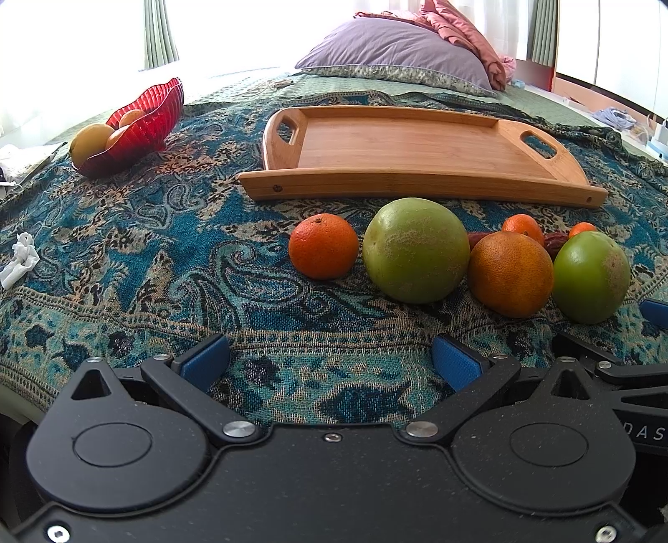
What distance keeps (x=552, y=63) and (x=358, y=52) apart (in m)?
1.290

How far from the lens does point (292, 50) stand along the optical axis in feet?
4.595

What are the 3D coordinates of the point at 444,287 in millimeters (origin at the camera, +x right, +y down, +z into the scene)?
(56, 12, 150)

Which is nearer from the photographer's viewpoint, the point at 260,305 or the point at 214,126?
the point at 260,305

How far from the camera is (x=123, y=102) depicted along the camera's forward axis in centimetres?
118.9

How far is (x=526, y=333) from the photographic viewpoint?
0.463 ft

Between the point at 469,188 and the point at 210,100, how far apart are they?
0.789 meters

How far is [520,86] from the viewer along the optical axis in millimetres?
1087

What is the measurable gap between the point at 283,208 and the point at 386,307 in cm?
12.7

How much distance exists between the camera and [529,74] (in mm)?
1334

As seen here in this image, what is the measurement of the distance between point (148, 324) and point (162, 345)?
0.79 inches

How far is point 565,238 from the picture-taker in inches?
7.32

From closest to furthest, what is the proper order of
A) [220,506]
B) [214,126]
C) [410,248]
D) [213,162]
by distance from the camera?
1. [220,506]
2. [410,248]
3. [213,162]
4. [214,126]

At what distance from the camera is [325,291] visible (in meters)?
0.171

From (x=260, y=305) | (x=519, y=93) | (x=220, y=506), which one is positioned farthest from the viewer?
(x=519, y=93)

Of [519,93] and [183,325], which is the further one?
[519,93]

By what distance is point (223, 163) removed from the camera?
31.8 centimetres

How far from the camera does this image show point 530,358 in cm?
12.8

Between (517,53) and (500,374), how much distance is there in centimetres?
201.8

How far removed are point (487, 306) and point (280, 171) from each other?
18.1 cm

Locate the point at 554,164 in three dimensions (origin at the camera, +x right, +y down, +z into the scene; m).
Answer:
(0.270, -0.120, 0.295)

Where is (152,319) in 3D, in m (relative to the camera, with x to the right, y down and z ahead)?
(-0.102, 0.032, 0.154)
